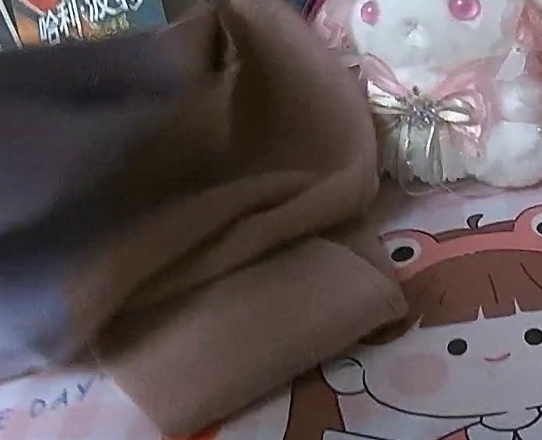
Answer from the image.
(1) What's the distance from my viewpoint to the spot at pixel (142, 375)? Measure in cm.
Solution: 27.0 cm
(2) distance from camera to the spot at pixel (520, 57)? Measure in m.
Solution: 0.298 m
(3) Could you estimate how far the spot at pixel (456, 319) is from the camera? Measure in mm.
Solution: 265 mm
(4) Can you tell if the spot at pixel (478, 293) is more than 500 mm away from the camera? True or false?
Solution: false
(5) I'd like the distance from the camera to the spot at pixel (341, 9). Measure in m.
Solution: 0.361 m
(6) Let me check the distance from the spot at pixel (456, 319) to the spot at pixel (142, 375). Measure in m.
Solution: 0.155 m
